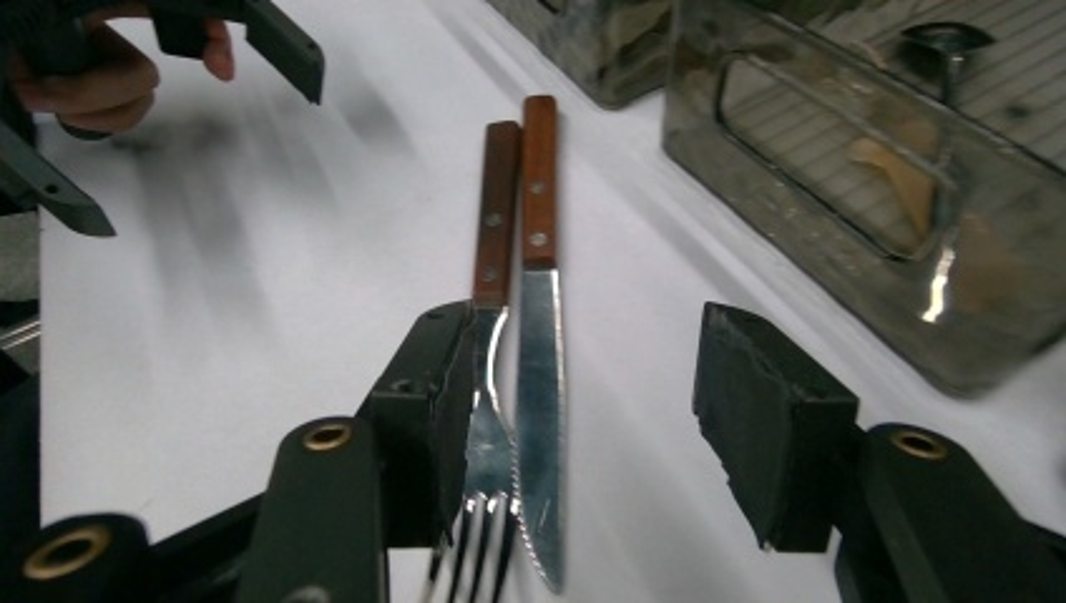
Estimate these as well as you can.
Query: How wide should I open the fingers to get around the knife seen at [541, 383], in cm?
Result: 1.4 centimeters wide.
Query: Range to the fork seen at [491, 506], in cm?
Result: Depth: 15.8 centimeters.
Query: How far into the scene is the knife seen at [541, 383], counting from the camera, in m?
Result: I'd estimate 0.177 meters.
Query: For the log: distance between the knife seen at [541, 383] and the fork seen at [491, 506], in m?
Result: Around 0.041 meters.
